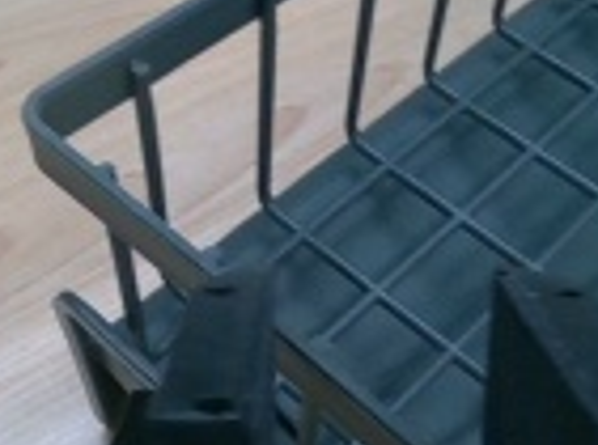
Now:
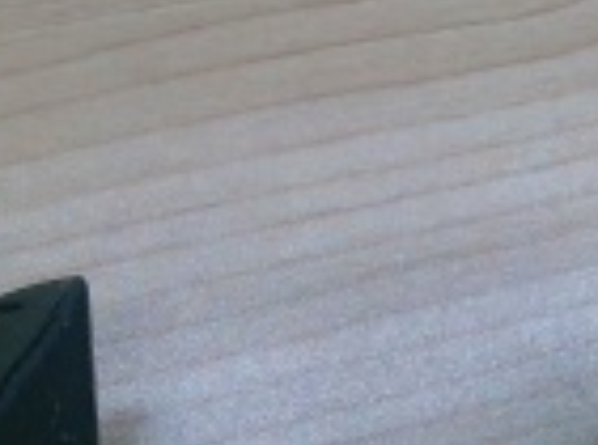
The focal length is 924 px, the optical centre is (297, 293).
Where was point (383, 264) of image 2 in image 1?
out of view
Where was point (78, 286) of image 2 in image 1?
on the gripper
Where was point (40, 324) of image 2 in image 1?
on the gripper
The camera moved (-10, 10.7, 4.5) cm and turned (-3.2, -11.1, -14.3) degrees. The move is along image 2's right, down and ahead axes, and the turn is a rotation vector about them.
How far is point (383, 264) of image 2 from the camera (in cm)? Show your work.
In image 1: out of view, so can't triangulate
Depth by eye ≈ 12.7 cm
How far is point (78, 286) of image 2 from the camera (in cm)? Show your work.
In image 1: it moves with the camera, so can't triangulate
Depth by eye ≈ 9.2 cm
